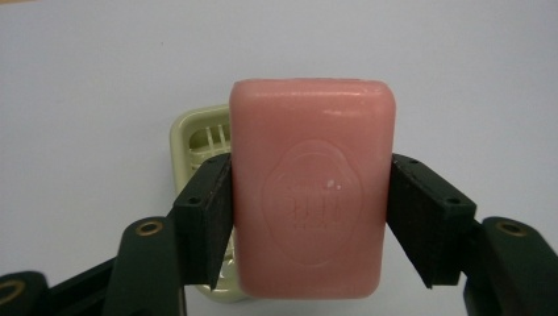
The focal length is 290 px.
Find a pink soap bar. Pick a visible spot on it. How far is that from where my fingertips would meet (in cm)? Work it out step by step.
Where the fingertips would meet: at (303, 177), depth ≈ 11.4 cm
Pink soap bar: at (312, 124), depth ≈ 8.2 cm
Ahead = object depth - fingertip depth = 8.2 - 11.4 = -3.2 cm
Right of the fingertips ≈ 0.0 cm
Down from the fingertips ≈ -1.7 cm
Distance = sqrt(ahead^2 + right^2 + down^2) = sqrt((-3.2)^2 + 0.0^2 + (-1.7)^2) = 3.6 cm
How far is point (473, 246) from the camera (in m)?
0.067
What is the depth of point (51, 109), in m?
0.225
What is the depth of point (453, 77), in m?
0.275
